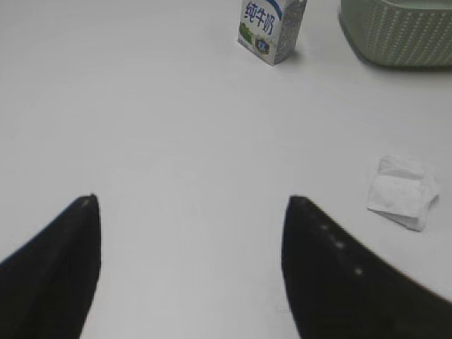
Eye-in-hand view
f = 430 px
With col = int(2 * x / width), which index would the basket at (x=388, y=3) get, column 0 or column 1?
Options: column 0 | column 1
column 1
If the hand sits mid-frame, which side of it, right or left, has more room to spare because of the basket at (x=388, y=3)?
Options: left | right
left
